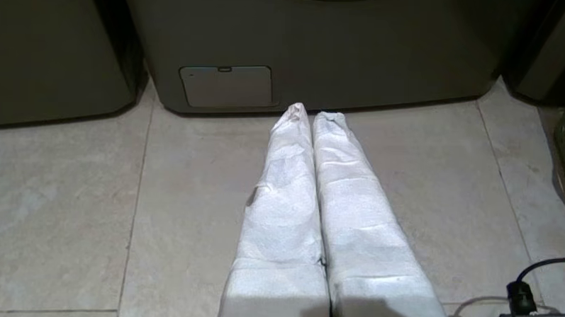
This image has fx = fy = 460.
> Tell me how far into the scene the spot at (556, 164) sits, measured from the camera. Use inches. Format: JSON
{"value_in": 35.0}
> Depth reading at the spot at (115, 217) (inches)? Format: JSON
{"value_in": 32.2}
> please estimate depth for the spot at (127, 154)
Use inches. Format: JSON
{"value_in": 35.2}
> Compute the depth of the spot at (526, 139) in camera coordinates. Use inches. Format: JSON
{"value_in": 36.2}
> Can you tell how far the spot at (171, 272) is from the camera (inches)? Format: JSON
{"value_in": 30.1}
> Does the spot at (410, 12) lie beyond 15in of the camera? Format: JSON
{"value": true}
